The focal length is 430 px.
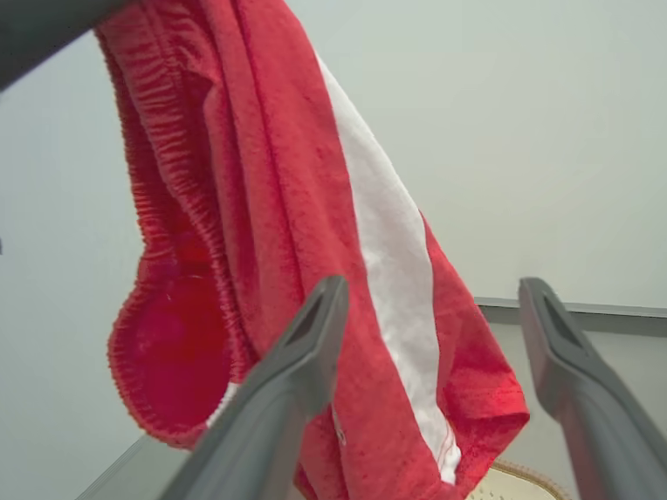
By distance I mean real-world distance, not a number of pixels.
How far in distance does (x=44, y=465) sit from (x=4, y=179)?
0.39 m

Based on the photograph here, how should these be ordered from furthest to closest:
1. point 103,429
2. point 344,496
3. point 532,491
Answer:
1. point 103,429
2. point 532,491
3. point 344,496

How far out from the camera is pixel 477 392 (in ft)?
0.80

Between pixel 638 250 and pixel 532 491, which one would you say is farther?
pixel 638 250

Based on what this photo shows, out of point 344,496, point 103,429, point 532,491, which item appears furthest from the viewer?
point 103,429

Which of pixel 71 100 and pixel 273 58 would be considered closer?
pixel 273 58

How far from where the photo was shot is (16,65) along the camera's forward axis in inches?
5.44

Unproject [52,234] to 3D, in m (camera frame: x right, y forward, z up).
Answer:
(-0.376, 0.651, 0.021)

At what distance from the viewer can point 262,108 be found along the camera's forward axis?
0.486ft

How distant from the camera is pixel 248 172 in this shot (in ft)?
0.47

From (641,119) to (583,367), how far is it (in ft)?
2.29

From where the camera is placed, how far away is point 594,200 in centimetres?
66.5

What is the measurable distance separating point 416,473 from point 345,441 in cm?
5.6

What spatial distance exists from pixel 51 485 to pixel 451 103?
83.5 centimetres

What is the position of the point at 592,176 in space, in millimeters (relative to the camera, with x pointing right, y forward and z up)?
(433, 652, 125)

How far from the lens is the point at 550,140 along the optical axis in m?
0.66

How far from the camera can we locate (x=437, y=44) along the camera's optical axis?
0.69 m

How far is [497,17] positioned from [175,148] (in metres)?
0.66

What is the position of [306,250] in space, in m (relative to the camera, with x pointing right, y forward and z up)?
(-0.008, 0.151, 0.000)

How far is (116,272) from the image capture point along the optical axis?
72.5cm

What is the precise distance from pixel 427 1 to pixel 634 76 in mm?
345

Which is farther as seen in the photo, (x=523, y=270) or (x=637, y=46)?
(x=523, y=270)

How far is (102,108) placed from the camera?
2.286ft
